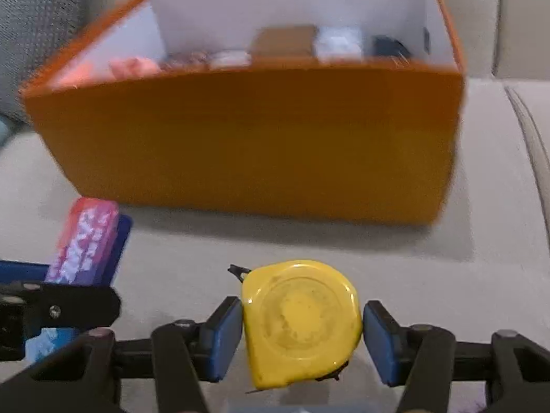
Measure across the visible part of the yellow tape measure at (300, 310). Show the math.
True span ≈ 4.2 cm
Opposite edges: (293, 260), (310, 380)
Span in the image = √((310 - 293)² + (380 - 260)²) = 121 px
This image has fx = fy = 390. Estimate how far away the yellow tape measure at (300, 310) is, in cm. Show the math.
Distance = focal length · true span / span in the image = 390 · 4.2 / 121 = 13.5 cm
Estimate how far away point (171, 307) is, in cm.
27.8
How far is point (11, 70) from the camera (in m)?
0.418
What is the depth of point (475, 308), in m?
0.246
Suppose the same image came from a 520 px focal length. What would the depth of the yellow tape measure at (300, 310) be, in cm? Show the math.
Distance = focal length · true span / span in the image = 520 · 4.2 / 121 = 18.0 cm
